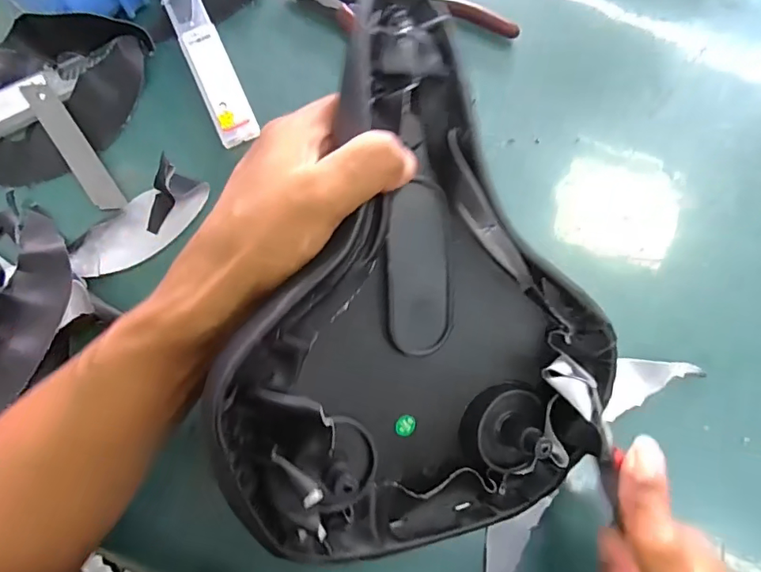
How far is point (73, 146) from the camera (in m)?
0.327
